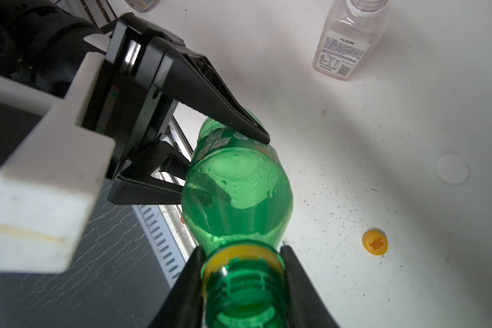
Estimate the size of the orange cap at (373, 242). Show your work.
Actual size ≈ 3.3 cm
Edges: (362, 242), (387, 242)
Size in the image = 387 - 362 = 25 px
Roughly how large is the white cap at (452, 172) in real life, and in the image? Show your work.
Actual size ≈ 4.2 cm
Edges: (450, 184), (456, 154)
Size in the image = √((456 - 450)² + (184 - 154)²) = 31 px
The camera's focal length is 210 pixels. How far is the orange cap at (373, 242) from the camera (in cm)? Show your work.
Depth = focal length · actual size / size in the image = 210 · 3.3 / 25 = 27.7 cm
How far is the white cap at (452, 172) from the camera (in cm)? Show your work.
Depth = focal length · actual size / size in the image = 210 · 4.2 / 31 = 28.5 cm
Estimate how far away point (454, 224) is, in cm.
29.9
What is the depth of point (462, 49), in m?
0.33
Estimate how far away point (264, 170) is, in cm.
10.5
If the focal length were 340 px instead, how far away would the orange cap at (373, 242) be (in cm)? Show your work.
Depth = focal length · actual size / size in the image = 340 · 3.3 / 25 = 44.9 cm
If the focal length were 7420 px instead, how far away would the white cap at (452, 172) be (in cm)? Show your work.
Depth = focal length · actual size / size in the image = 7420 · 4.2 / 31 = 1005.3 cm
